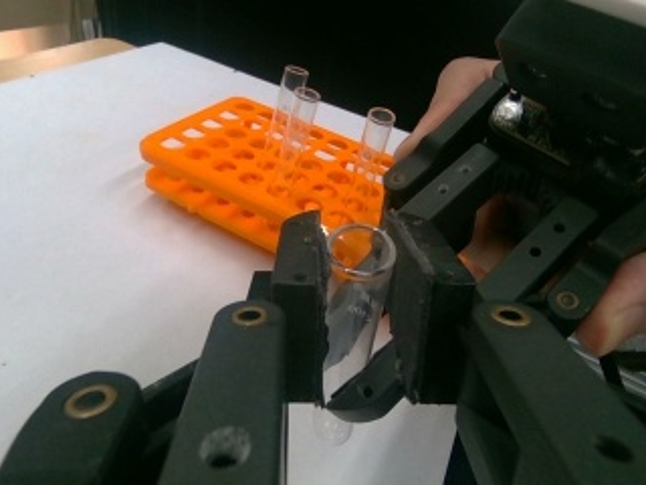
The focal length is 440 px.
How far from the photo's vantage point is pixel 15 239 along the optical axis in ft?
0.895

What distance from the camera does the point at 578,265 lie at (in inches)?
4.71

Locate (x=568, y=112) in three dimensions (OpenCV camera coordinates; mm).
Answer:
(68, -36, 123)

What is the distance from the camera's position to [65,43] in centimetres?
161.9

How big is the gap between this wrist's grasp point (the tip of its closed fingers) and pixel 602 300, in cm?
7.0

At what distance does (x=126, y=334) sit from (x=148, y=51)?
45.2 centimetres

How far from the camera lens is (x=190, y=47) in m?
1.360

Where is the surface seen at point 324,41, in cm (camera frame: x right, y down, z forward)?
(0.2, -51.1, 111.2)

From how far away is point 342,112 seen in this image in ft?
1.689

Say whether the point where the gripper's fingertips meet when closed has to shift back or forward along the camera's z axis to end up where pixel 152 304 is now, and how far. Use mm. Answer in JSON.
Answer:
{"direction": "forward", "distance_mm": 144}

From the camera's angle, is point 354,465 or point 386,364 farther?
point 354,465

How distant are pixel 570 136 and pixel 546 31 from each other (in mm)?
34

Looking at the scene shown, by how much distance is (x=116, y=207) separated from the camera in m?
0.317

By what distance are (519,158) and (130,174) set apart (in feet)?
1.000

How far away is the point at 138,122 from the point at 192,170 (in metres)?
0.172

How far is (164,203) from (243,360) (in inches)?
11.63

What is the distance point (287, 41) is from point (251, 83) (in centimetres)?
72.3

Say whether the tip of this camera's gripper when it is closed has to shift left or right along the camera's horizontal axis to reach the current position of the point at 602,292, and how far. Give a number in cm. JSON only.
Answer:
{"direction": "right", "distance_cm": 6.7}

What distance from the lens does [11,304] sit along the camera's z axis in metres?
0.236

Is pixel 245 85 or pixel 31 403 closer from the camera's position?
pixel 31 403

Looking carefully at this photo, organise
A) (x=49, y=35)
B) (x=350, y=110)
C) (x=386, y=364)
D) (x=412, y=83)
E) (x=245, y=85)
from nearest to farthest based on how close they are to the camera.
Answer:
(x=386, y=364) < (x=245, y=85) < (x=412, y=83) < (x=350, y=110) < (x=49, y=35)

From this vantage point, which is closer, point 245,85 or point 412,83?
point 245,85

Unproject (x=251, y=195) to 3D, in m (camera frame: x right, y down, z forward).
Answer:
(-0.046, -0.030, 0.277)

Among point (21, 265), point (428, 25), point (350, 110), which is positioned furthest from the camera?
point (350, 110)

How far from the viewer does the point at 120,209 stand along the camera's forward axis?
31.5 centimetres

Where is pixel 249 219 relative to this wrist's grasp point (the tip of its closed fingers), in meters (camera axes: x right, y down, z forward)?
(-0.057, -0.018, 0.190)

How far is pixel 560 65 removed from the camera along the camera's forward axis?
0.106 metres
